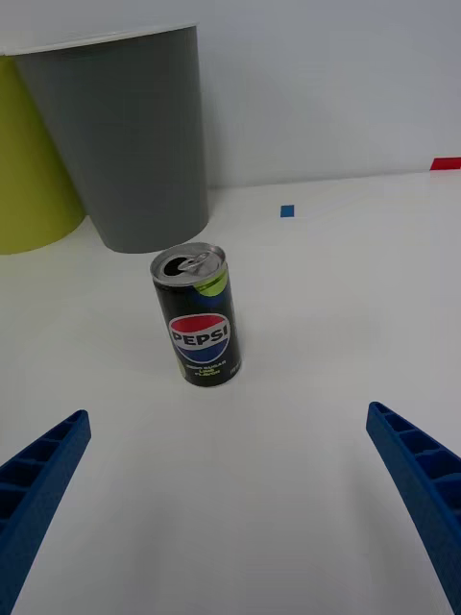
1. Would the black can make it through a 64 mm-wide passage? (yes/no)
yes
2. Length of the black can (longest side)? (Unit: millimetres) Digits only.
112
